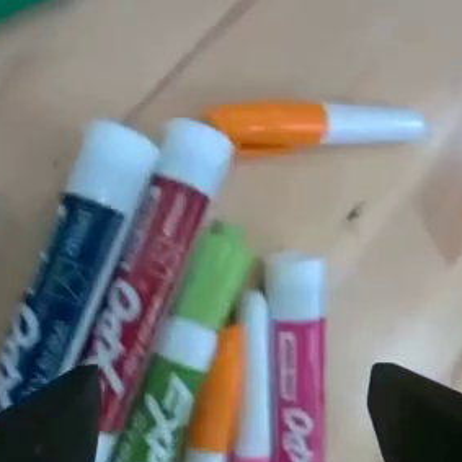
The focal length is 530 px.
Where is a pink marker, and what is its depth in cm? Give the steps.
Position in the image: (296, 279)
Opposite edges: (276, 419), (324, 419)
Span in the image = 324 - 276 = 48 px
Real span ≈ 1.6 cm
Depth = focal length * real span / span in the image = 530 * 1.6 / 48 = 17.7 cm
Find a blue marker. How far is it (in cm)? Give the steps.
Position in the image: (53, 320)
Opposite edges: (39, 269), (104, 295)
Span in the image = sqrt((104 - 39)^2 + (295 - 269)^2) = 70 px
Real span ≈ 1.7 cm
Depth = focal length * real span / span in the image = 530 * 1.7 / 70 = 12.9 cm
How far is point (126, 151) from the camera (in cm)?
12.9
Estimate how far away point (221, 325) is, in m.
0.155
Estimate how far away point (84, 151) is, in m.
0.129
